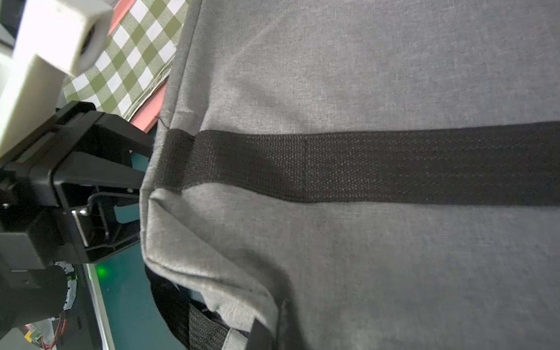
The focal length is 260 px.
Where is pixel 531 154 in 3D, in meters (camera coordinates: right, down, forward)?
(0.097, -0.007, 0.104)

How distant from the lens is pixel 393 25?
0.435 feet

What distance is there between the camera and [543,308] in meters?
0.092

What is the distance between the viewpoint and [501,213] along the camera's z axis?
102 millimetres

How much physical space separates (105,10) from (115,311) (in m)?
0.345

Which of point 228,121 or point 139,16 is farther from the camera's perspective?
point 139,16

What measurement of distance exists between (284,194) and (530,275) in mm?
94

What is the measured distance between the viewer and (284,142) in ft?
0.417

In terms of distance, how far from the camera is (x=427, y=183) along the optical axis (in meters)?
0.110

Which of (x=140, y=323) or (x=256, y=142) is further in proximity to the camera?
(x=140, y=323)

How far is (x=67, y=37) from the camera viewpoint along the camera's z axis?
0.324 feet

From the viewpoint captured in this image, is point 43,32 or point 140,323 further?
point 140,323

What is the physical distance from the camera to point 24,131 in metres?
0.125

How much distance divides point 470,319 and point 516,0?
12.8 cm

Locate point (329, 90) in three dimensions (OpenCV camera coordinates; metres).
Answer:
(0.025, -0.040, 0.132)

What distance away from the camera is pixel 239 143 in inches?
5.06

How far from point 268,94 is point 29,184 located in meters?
0.125

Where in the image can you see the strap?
[207,337]
